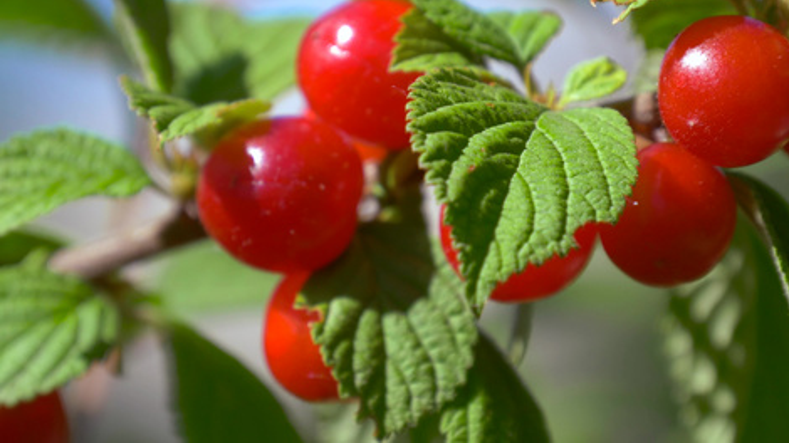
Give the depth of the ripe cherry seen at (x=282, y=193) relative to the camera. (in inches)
4.3 in
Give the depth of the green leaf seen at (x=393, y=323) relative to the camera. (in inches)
4.3 in
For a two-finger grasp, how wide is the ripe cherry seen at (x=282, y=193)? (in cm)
1.3 cm
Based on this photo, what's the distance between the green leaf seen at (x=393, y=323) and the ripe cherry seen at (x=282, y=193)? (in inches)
0.5 in
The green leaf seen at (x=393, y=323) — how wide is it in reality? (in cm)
1.6 cm
